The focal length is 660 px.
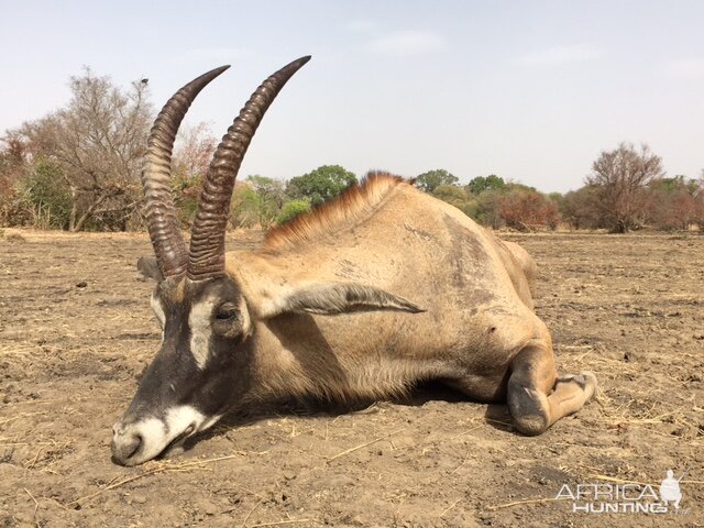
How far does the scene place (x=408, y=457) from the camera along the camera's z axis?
4.00 metres

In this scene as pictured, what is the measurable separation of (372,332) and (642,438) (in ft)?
6.30

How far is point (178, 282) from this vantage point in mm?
4238

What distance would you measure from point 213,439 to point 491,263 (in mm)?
2552

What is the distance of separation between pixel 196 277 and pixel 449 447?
192cm

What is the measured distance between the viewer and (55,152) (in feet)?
104

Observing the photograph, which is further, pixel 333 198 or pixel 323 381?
pixel 333 198

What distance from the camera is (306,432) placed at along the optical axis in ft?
14.7

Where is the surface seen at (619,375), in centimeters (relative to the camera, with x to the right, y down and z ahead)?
(239, 100, 589)

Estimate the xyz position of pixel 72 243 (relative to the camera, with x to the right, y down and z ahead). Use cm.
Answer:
(-940, -68, 2217)

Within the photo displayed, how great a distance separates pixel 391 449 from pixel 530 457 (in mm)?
851

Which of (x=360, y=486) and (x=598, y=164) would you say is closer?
(x=360, y=486)

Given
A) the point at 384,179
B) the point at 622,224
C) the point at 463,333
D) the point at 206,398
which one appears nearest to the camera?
the point at 206,398

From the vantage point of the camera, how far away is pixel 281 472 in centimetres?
375

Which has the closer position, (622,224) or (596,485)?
(596,485)

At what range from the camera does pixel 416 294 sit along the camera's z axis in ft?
16.2

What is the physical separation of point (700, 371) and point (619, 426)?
197cm

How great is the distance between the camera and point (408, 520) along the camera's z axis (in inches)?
126

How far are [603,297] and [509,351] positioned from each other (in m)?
6.12

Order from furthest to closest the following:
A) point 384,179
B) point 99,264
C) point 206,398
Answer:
1. point 99,264
2. point 384,179
3. point 206,398

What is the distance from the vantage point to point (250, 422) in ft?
15.4

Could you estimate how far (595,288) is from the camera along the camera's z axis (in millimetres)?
11344

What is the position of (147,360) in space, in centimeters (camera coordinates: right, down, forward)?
(-200, 94, 646)
